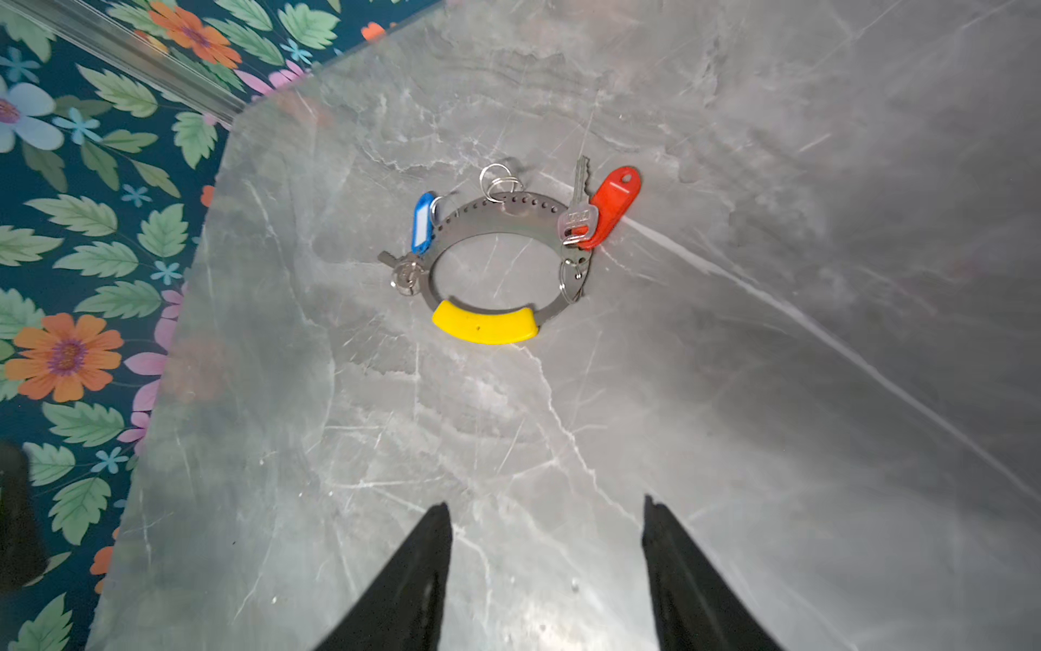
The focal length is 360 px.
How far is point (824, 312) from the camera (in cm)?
15.0
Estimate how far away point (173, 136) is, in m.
0.544
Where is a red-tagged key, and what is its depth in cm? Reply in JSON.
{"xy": [612, 199], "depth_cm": 20.4}
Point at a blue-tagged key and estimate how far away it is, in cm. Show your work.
Position in the image: (424, 206)
Edge pixels: (420, 254), (426, 192)
Apparent span = sqrt((426 - 420)^2 + (254 - 192)^2) = 62 px
True span ≈ 4.8 cm
Depth = focal length * true span / apparent span = 360 * 4.8 / 62 = 27.9 cm
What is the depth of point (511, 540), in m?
0.196
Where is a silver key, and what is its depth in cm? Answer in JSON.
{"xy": [576, 224], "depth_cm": 21.0}
